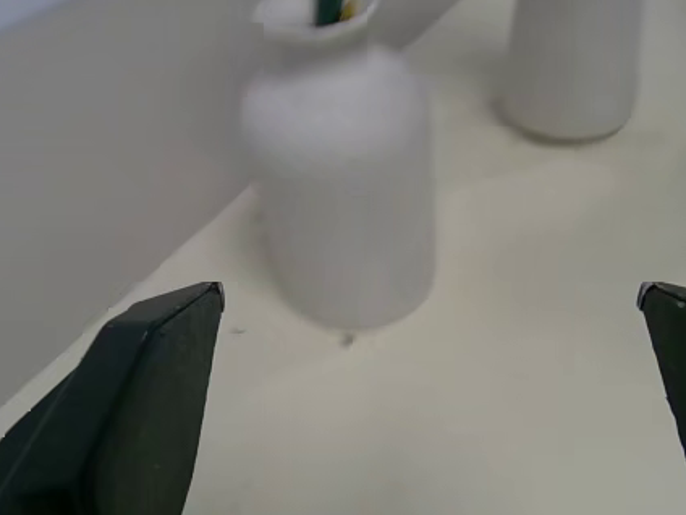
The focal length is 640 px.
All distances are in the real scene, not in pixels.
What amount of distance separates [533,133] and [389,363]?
0.185 metres

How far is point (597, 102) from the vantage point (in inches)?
13.82

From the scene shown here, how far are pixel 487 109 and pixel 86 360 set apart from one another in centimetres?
37.0

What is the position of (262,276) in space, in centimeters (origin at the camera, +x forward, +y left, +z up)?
(32.7, 4.0, -1.0)

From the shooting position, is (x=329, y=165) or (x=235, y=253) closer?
(x=329, y=165)

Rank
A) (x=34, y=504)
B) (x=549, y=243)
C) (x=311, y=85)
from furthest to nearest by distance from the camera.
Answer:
(x=549, y=243), (x=311, y=85), (x=34, y=504)

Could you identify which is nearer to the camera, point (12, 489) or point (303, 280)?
point (12, 489)

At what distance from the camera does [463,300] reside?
29.8 cm

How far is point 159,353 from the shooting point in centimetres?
7.6

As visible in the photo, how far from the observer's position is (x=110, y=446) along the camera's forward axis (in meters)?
0.064

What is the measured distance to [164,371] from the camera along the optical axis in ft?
0.254

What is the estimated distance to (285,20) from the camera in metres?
0.227

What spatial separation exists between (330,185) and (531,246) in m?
0.130

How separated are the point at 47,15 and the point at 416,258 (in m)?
0.494

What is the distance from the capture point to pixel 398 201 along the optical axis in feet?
0.829

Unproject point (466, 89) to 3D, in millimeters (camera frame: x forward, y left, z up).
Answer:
(425, -83, 112)

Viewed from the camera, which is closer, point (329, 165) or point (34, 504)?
point (34, 504)

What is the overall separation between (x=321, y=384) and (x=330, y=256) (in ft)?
0.192

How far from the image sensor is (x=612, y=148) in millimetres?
361

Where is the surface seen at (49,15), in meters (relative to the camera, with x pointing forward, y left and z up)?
(0.597, 0.271, 0.224)

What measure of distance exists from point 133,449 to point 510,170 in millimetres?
323

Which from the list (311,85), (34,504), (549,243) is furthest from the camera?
(549,243)

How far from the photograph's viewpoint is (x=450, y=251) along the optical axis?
0.322 metres
